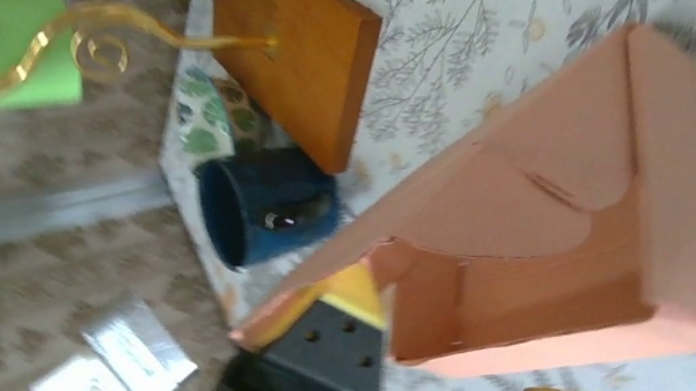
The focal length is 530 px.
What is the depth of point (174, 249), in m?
0.829
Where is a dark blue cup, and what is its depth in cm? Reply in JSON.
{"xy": [268, 203], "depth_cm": 37.5}
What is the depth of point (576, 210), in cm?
14.0
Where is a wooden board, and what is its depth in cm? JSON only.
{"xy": [308, 83], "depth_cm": 38.9}
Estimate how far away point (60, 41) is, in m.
0.334
